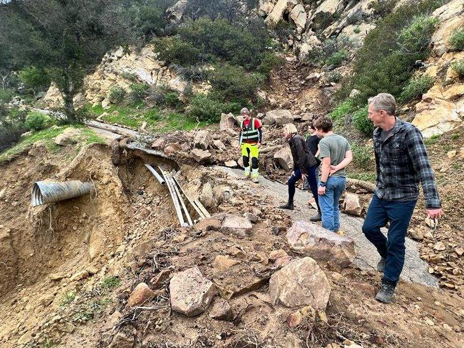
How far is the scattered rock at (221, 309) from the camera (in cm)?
243.0
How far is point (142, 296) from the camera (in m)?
2.740
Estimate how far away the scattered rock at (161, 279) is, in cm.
297.1
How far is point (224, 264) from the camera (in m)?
3.121
